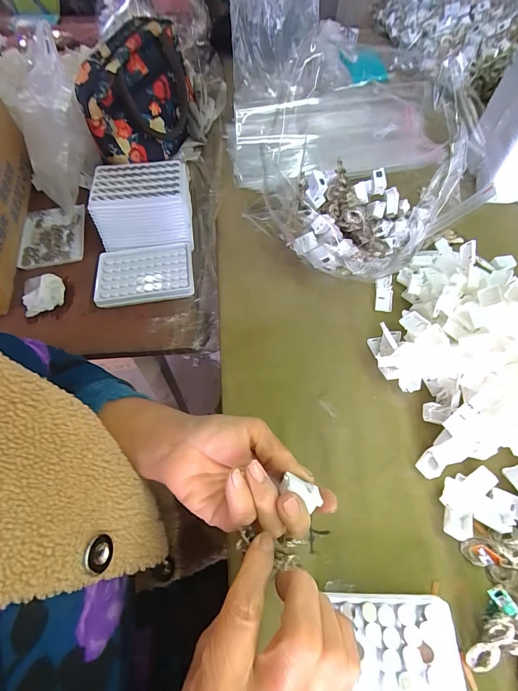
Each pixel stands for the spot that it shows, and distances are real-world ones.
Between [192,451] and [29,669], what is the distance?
147 mm

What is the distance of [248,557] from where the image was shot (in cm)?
19.9

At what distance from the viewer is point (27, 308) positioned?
0.46 meters

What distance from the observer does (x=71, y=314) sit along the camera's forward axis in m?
0.46

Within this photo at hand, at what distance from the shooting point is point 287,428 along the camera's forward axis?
34.0 cm

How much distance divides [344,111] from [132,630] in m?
0.78

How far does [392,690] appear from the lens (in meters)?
0.23

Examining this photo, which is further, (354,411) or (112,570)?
(354,411)

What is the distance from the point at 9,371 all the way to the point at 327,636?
22.8cm

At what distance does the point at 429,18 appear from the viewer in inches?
28.91

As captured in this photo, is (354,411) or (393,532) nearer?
(393,532)

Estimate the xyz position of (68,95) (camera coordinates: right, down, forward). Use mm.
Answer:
(-260, -342, 470)

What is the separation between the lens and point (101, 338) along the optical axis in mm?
444

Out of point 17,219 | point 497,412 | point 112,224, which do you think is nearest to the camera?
point 497,412

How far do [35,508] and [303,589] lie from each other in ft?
0.55

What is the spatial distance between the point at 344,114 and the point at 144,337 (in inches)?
20.67

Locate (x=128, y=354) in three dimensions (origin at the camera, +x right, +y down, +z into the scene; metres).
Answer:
(-0.168, 0.012, 0.442)

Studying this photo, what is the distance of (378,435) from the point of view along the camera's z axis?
1.100 ft

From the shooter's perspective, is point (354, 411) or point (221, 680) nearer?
point (221, 680)

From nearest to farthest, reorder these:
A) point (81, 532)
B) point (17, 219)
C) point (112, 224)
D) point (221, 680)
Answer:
point (221, 680), point (81, 532), point (112, 224), point (17, 219)

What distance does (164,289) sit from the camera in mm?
460

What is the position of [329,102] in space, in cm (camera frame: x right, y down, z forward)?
(12.1, -41.9, 59.2)

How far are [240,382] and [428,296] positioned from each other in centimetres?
22.9
